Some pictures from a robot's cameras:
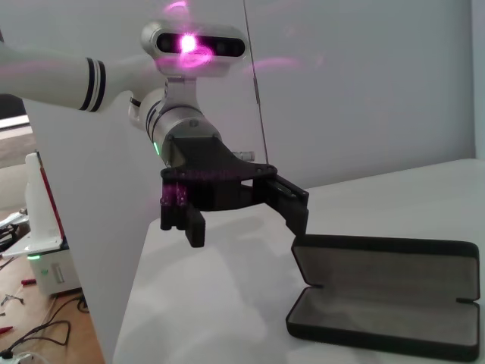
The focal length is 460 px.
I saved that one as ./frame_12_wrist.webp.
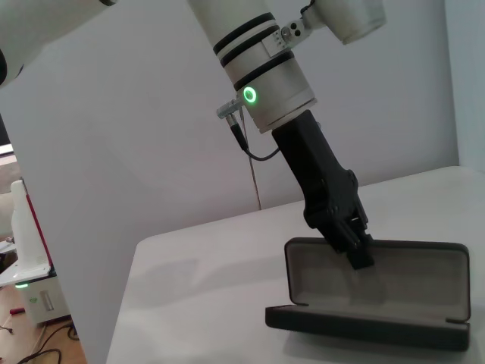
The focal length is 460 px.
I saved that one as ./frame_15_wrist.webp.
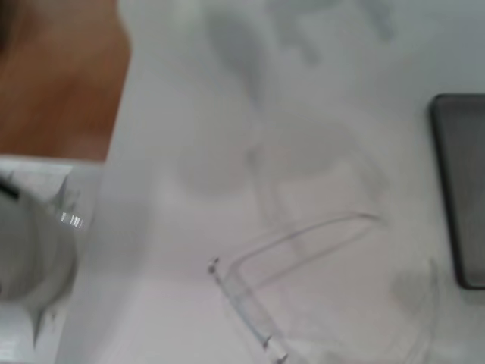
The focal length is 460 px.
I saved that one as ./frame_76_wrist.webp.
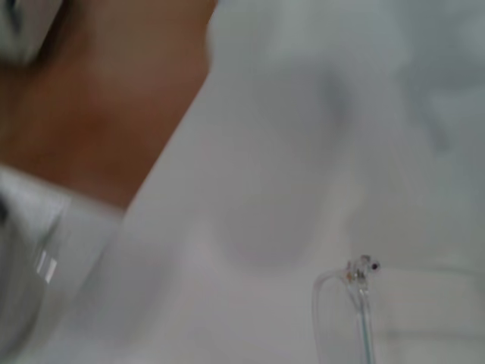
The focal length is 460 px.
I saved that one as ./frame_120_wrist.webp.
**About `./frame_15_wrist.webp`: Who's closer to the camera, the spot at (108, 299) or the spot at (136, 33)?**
the spot at (136, 33)

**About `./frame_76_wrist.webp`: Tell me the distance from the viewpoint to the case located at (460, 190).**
38.2 centimetres

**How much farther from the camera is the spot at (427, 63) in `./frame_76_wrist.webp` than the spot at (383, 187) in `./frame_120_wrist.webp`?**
7.8 centimetres

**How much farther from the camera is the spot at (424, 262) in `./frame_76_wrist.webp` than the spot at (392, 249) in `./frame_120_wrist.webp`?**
5.6 centimetres

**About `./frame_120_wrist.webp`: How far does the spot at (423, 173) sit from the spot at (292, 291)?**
13.5 centimetres

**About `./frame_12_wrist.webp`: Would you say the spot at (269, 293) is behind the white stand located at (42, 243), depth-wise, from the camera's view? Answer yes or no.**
no

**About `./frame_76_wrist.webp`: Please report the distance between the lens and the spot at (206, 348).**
34.8 centimetres

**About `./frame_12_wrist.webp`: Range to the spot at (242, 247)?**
62.4 centimetres

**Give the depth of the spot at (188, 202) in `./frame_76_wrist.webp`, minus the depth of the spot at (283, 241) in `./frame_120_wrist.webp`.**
6.7 centimetres

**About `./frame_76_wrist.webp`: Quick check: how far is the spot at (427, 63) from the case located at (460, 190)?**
11.7 centimetres

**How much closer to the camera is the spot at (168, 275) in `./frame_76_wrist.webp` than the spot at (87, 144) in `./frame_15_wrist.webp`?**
39.3 centimetres

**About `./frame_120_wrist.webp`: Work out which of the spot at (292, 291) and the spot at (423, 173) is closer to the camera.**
the spot at (292, 291)

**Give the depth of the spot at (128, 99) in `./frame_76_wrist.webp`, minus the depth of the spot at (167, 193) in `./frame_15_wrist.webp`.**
-39.2 centimetres

